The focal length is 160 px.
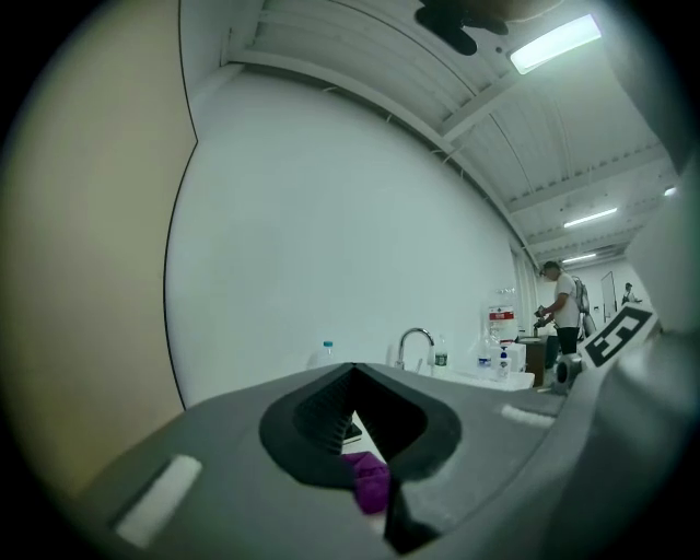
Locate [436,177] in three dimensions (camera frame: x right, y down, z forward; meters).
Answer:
(0.795, -0.948, 1.294)

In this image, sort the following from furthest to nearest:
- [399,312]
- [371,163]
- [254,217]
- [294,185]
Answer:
[371,163], [399,312], [294,185], [254,217]

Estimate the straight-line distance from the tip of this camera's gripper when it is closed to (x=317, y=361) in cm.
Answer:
53.6

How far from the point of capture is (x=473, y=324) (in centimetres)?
111.3

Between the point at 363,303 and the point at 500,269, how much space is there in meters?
2.099

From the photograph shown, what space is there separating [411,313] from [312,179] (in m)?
0.819

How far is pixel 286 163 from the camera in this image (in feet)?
2.122

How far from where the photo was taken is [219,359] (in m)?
0.419

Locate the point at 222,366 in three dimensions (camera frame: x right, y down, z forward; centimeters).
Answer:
(-41.8, 28.5, 41.8)

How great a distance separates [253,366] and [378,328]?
51.6 cm

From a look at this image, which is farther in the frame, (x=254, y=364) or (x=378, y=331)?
(x=378, y=331)

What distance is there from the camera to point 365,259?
742mm

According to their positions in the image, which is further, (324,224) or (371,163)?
(371,163)

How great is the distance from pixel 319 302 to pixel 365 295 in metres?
0.206

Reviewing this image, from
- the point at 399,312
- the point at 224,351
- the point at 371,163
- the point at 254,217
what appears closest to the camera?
the point at 224,351

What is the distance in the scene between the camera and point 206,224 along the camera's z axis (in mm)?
464

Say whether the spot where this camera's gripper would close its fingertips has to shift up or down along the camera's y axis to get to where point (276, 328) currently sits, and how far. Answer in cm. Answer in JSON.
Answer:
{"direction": "down", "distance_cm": 11.6}

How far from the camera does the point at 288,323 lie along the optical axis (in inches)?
21.51

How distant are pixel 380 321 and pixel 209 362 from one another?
0.670 m

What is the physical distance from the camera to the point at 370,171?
2.890 feet

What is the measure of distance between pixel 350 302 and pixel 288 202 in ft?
1.600

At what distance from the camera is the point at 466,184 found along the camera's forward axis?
169.3 cm

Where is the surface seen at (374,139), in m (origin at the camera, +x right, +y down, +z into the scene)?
(0.169, -1.027, 0.990)

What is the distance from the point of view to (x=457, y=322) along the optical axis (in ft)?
3.306

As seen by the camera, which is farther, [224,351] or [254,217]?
[254,217]

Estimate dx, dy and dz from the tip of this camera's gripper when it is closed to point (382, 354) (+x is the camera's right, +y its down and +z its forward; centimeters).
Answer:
(13.0, 28.5, 58.3)

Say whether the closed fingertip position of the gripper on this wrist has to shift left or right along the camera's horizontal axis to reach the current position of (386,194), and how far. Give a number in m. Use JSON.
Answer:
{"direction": "right", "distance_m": 0.200}
